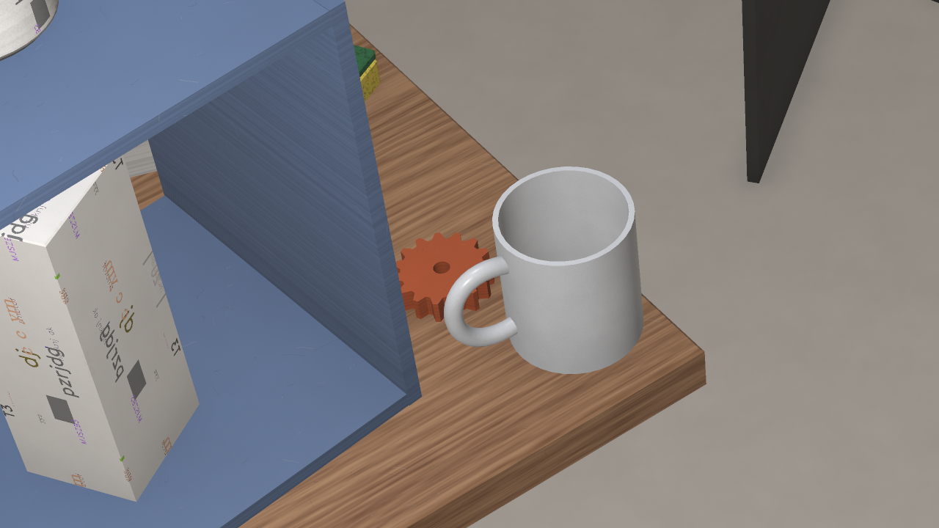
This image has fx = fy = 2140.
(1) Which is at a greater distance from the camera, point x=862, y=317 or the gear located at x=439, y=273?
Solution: Point x=862, y=317.
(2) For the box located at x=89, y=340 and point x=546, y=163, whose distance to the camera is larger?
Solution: Point x=546, y=163.
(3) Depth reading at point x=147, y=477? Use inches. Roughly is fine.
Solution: About 43 inches.
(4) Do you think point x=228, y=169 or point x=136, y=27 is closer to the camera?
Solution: Point x=136, y=27.
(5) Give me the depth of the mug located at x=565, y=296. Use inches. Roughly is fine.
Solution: About 43 inches.
